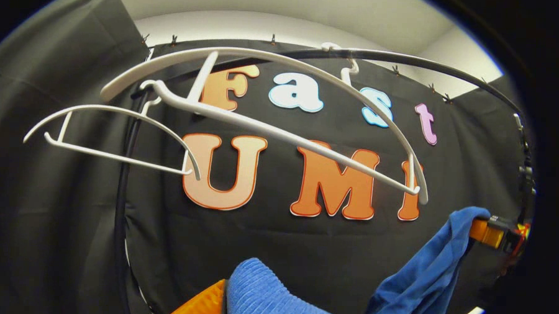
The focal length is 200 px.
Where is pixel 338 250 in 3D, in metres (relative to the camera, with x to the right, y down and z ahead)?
(0.262, 0.413, 0.704)

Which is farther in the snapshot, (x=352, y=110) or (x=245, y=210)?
(x=352, y=110)

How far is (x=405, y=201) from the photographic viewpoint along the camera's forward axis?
775 millimetres

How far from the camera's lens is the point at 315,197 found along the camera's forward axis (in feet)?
2.374

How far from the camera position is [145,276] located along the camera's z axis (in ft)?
1.897

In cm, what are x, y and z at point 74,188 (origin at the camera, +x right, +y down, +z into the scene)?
(-60.3, 7.9, 34.7)

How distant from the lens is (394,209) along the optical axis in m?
0.766

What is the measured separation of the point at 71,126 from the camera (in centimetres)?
34.3

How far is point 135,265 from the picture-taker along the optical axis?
570mm

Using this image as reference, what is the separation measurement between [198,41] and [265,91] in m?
0.530

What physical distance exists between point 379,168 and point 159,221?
95.7 cm

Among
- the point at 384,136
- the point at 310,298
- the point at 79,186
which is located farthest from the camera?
the point at 384,136

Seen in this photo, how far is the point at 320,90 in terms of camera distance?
32.50 inches

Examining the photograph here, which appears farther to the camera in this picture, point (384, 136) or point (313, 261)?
point (384, 136)

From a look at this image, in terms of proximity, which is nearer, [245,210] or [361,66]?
[245,210]

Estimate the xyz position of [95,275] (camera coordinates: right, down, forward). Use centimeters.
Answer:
(-60.7, 44.4, 33.2)

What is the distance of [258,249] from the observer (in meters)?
0.664

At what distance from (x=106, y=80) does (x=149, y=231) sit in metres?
0.731

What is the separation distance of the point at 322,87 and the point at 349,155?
353 millimetres

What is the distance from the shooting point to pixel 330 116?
797mm

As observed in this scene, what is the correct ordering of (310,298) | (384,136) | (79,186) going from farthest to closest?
(384,136) → (310,298) → (79,186)

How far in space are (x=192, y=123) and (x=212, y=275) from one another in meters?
0.701

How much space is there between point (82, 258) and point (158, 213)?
39.0cm
